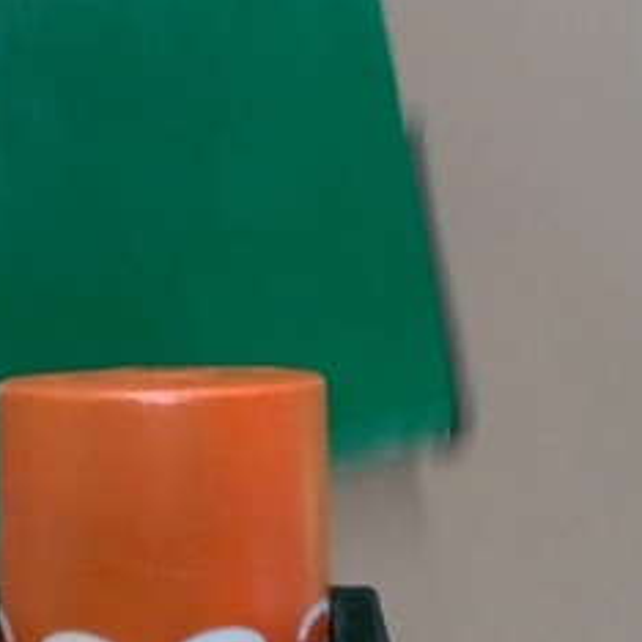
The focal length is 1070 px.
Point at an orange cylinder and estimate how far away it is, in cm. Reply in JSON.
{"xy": [160, 489], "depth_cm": 12.3}
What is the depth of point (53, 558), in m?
0.127
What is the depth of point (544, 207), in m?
0.358
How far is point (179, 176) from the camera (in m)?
0.240
